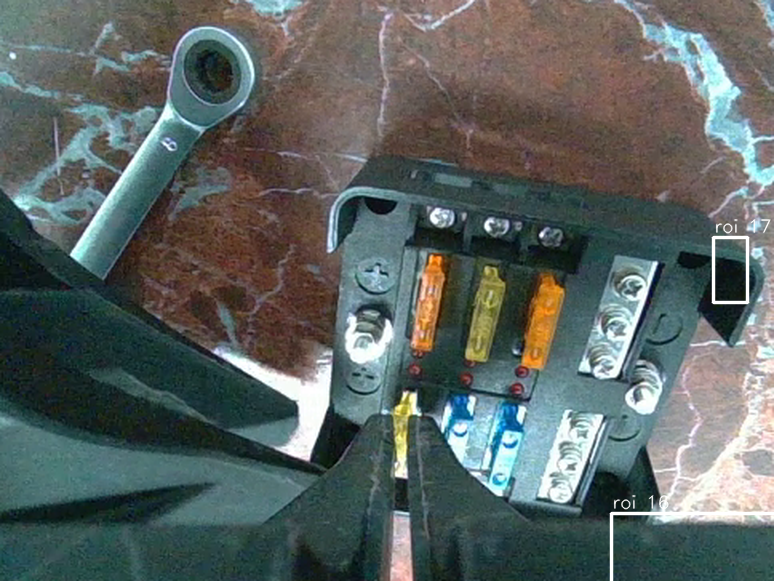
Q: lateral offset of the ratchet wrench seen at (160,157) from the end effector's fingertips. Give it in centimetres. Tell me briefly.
Maybe 5.4 cm left.
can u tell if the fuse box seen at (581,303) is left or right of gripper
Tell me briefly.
That's right.
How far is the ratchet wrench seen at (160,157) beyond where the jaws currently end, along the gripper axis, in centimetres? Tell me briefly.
5.1 cm.
